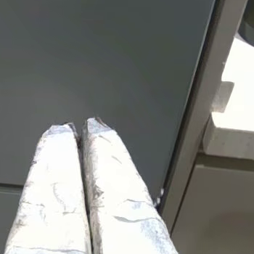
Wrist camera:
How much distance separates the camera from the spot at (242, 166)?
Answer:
53.3 cm
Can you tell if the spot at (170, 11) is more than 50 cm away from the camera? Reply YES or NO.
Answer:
NO
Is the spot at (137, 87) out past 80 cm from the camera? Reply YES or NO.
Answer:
NO
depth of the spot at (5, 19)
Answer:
31.6 cm
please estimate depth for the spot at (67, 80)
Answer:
35.4 cm
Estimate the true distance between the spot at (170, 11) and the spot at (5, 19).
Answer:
10.9 cm
